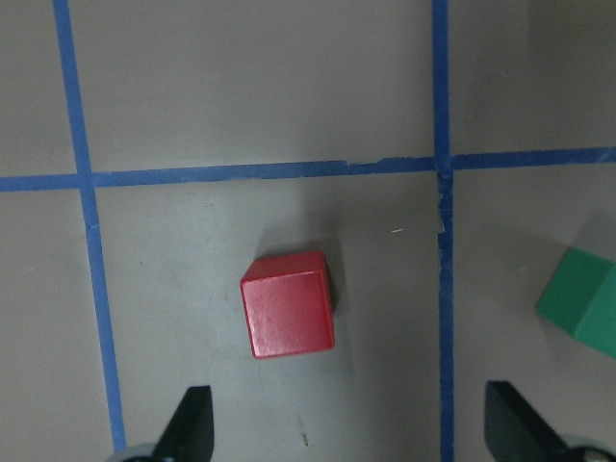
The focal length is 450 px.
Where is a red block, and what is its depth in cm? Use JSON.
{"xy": [285, 289], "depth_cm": 25.4}
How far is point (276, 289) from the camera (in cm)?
25.4
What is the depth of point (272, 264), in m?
0.283
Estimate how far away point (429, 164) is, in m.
0.291
